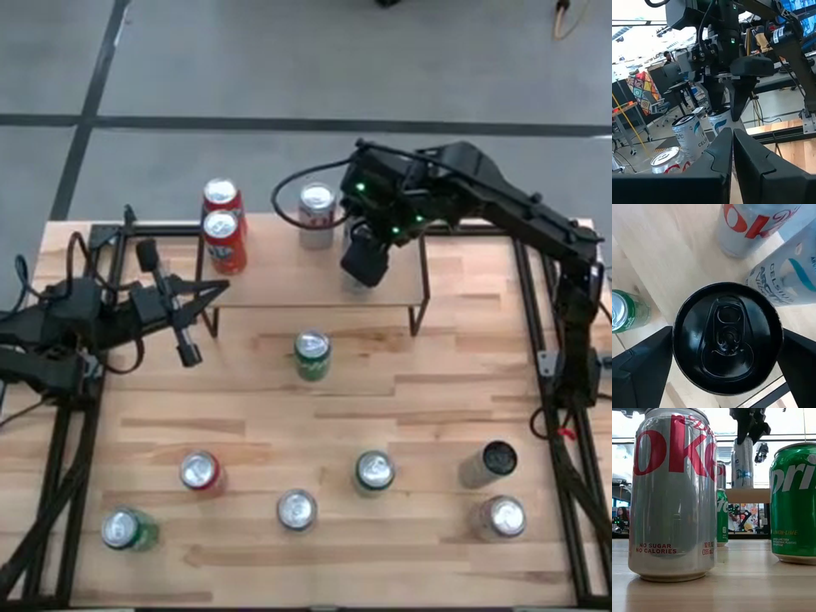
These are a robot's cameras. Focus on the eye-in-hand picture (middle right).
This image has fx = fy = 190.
| viewer distance to the silver-and-red can at column 753, row 226 | 16.1 cm |
| planar end effector move to the silver-and-red can at column 753, row 226 | Right 2.8 cm, up 6.2 cm |
| gripper tip distance to the black can at column 724, row 337 | 2.0 cm |
